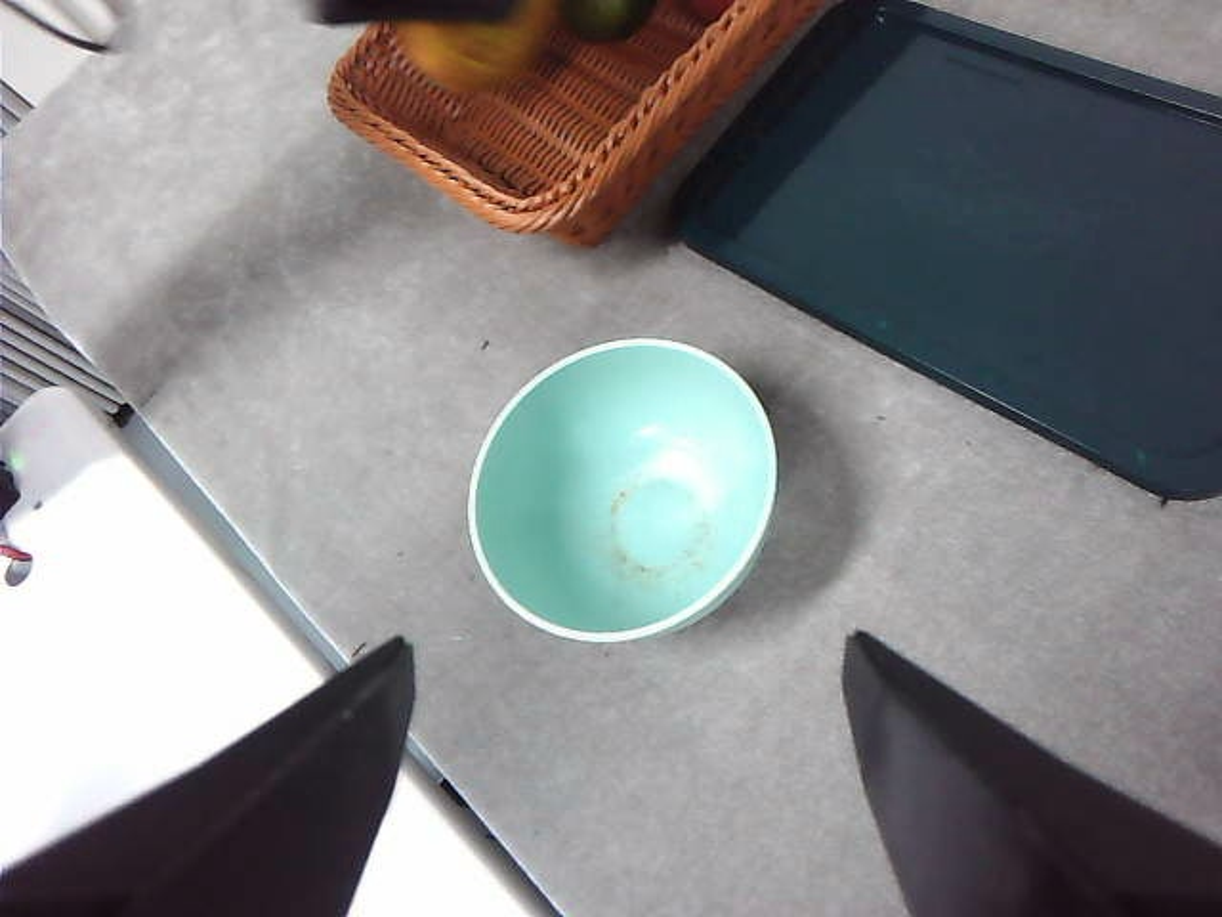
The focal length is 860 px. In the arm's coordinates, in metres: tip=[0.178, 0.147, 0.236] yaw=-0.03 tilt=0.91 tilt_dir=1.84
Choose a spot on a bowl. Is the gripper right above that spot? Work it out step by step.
Bowl: pixel (621, 488)
Where the gripper would land: (835, 812)
Gap right in the picture ≈ -0.077 m
Gap up in the picture ≈ 0.131 m
Picture right, in the arm's axes = (cos(yaw), sin(yaw)) = (cos(-0.03), sin(-0.03)) = (1.000, -0.030)
Picture up, in the arm's axes = (-sin(yaw), cos(yaw)) = (0.030, 1.000)
Move = gap right · picture right + gap up · picture up = -0.077 · (1.000, -0.030) + 0.131 · (0.030, 1.000) = (-0.073, 0.133) m
Target = tip + move = (0.178, 0.147) + (-0.073, 0.133) = (0.105, 0.280) m
Distance to move = √((-0.073)² + 0.133²) = 0.152 m
Lined up (within 0.02 m)? 0.152 ≥ 0.02, so no
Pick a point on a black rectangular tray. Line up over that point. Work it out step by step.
Black rectangular tray: pixel (993, 251)
Where the gripper would land: (835, 812)
Gap right in the picture ≈ 0.089 m
Gap up in the picture ≈ 0.215 m
Picture right, in the arm's axes = (cos(yaw), sin(yaw)) = (cos(-0.03), sin(-0.03)) = (1.000, -0.030)
Picture up, in the arm's axes = (-sin(yaw), cos(yaw)) = (0.030, 1.000)
Move = gap right · picture right + gap up · picture up = 0.089 · (1.000, -0.030) + 0.215 · (0.030, 1.000) = (0.095, 0.212) m
Target = tip + move = (0.178, 0.147) + (0.095, 0.212) = (0.273, 0.359) m
Distance to move = √(0.095² + 0.212²) = 0.232 m
Lined up already (within 0.02 m)? 0.232 ≥ 0.02, so no
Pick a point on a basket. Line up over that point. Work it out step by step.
Basket: pixel (556, 134)
Where the gripper would land: (835, 812)
Gap right in the picture ≈ -0.108 m
Gap up in the picture ≈ 0.332 m
Picture right, in the arm's axes = (cos(yaw), sin(yaw)) = (cos(-0.03), sin(-0.03)) = (1.000, -0.030)
Picture up, in the arm's axes = (-sin(yaw), cos(yaw)) = (0.030, 1.000)
Move = gap right · picture right + gap up · picture up = -0.108 · (1.000, -0.030) + 0.332 · (0.030, 1.000) = (-0.098, 0.335) m
Target = tip + move = (0.178, 0.147) + (-0.098, 0.335) = (0.080, 0.482) m
Distance to move = √((-0.098)² + 0.335²) = 0.349 m
Lined up already (within 0.02 m)? 0.349 ≥ 0.02, so no
